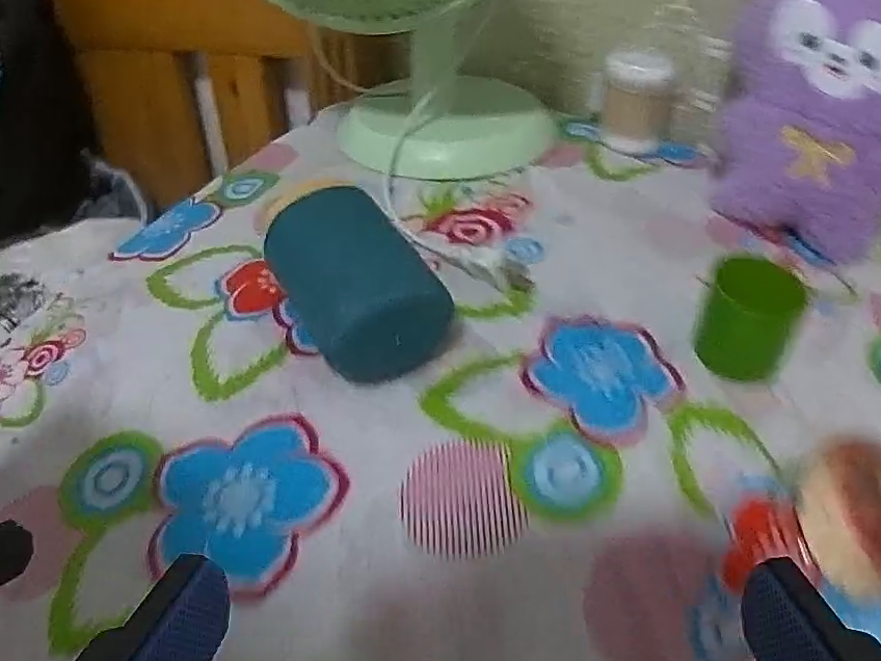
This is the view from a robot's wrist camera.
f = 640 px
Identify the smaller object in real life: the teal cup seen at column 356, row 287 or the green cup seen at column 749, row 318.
green cup

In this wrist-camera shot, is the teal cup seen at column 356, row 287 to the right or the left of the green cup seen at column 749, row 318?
left

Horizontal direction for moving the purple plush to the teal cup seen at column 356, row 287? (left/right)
left

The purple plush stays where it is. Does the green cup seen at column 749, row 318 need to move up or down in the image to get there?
up

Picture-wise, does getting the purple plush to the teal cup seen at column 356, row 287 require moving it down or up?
down

